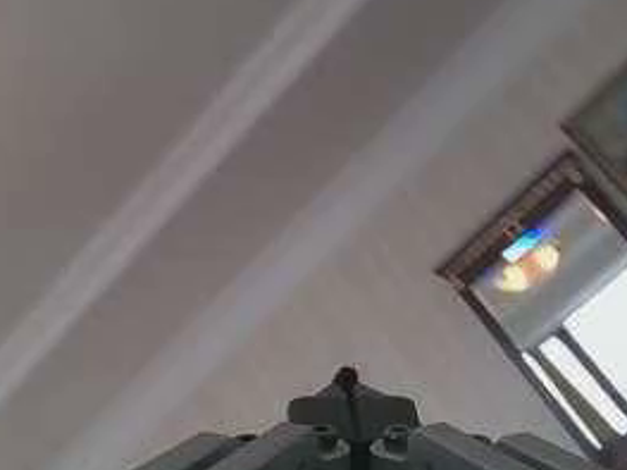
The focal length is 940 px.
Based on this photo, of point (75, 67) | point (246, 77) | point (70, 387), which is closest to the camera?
point (75, 67)

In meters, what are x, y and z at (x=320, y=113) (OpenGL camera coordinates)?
(0.027, 0.451, -3.450)

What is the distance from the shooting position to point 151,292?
3803mm

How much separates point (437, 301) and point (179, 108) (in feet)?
4.67

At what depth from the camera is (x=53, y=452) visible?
4623 mm

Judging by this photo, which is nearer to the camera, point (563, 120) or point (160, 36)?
point (160, 36)

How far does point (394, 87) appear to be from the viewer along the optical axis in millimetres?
3641

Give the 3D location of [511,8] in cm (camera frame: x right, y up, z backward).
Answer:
(77.6, 89.0, -364.2)

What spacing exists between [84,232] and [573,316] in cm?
184.7

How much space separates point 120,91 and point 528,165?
168.9 centimetres

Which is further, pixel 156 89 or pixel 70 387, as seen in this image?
pixel 70 387

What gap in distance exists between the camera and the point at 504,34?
3696mm

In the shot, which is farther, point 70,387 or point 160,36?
point 70,387

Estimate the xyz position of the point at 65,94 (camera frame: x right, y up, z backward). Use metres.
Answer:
(-0.704, 0.400, -2.633)

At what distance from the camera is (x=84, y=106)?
272.5 cm

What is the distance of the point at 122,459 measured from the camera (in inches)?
182.32

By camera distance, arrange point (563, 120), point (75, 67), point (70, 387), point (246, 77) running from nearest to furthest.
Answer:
point (75, 67) → point (246, 77) → point (563, 120) → point (70, 387)

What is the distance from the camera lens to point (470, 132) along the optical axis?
12.452 ft

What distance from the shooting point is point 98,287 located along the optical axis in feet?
11.32

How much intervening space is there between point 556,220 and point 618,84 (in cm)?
56.0

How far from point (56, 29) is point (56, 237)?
1027 mm

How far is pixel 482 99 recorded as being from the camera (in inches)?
148.48

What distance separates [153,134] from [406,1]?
3.187 ft
